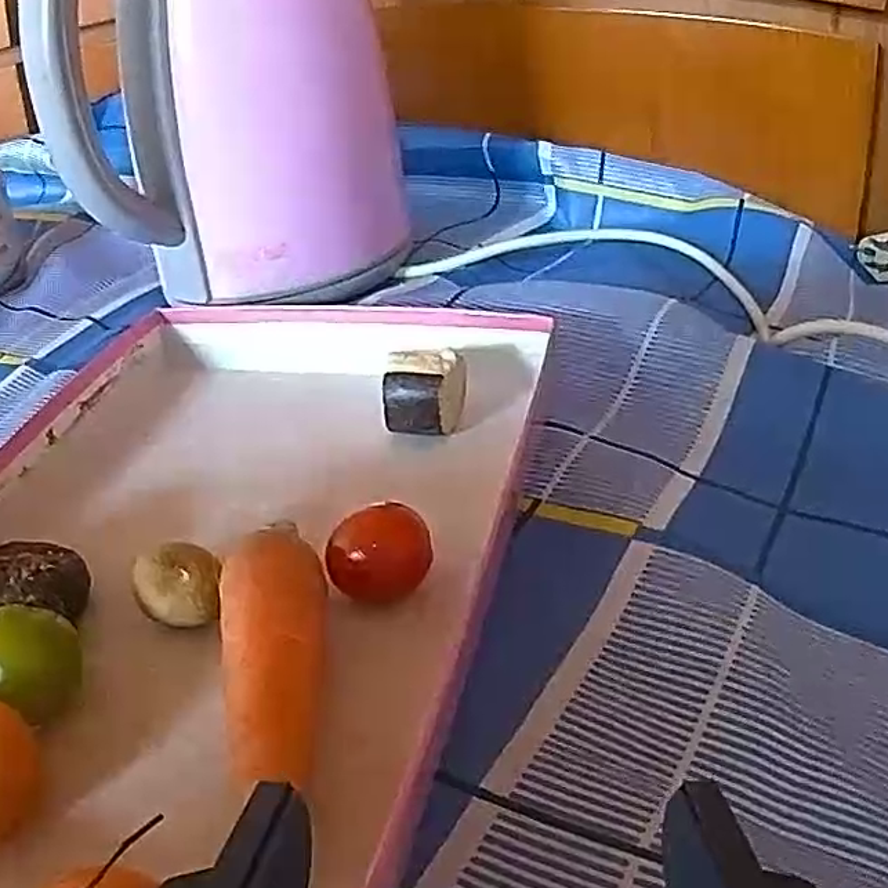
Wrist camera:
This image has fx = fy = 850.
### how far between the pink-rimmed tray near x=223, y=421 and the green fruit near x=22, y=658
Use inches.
6.2 in.

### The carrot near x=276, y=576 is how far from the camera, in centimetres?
22.0 cm.

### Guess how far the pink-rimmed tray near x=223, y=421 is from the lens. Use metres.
0.333 m.

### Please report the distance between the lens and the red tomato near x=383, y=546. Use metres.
0.236 m.

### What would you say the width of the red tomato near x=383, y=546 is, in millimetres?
30 mm.

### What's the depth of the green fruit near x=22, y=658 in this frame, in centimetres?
20.1 cm.

